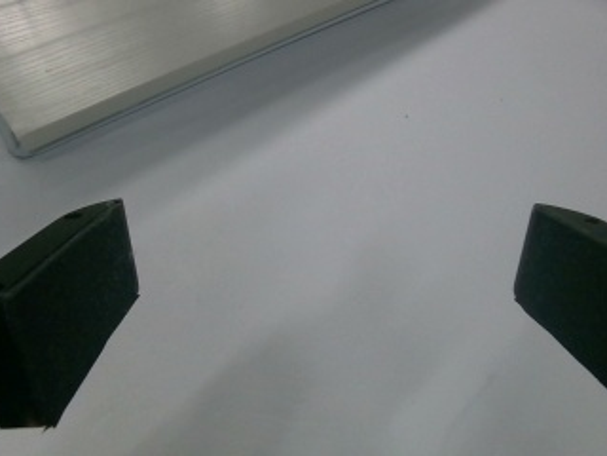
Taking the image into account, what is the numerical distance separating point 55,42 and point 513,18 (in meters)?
0.308

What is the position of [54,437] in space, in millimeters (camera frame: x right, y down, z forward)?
(-79, 66, 128)

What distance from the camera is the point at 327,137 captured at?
8.50 inches

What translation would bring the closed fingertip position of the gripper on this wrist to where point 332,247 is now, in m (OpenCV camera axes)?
(0.004, 0.006, 0.065)

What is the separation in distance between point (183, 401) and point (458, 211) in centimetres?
14.2

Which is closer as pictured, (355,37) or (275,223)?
(275,223)

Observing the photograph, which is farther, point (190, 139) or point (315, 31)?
point (315, 31)

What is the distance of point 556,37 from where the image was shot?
0.960 ft

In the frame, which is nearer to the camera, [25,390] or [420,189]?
[25,390]

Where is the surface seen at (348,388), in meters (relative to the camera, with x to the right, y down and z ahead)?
(0.015, 0.056, 0.143)

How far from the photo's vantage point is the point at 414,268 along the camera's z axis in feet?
0.567

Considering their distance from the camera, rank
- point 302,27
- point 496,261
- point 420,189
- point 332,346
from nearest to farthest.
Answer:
point 332,346 → point 496,261 → point 420,189 → point 302,27

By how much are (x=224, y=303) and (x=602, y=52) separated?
1.007 feet

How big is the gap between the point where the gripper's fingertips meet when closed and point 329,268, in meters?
0.060

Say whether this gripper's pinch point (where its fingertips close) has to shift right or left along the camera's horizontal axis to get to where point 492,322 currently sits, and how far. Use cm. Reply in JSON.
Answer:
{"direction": "right", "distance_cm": 6.5}

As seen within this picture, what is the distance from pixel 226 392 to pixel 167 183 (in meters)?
0.100

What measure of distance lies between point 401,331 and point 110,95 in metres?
0.176

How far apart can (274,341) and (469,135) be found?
15.5 cm

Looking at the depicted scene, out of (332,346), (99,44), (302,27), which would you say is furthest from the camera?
(302,27)

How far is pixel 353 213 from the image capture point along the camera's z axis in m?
0.188

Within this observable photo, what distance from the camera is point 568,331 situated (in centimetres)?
8.0

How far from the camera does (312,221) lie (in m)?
0.183

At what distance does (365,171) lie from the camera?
203 millimetres

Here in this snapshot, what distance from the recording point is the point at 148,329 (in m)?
0.150

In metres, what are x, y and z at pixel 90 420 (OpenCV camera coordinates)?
(-0.069, 0.062, 0.131)

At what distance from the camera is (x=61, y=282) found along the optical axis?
0.230 feet

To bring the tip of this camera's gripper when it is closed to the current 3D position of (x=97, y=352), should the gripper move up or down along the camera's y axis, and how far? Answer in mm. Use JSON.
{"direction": "down", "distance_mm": 22}
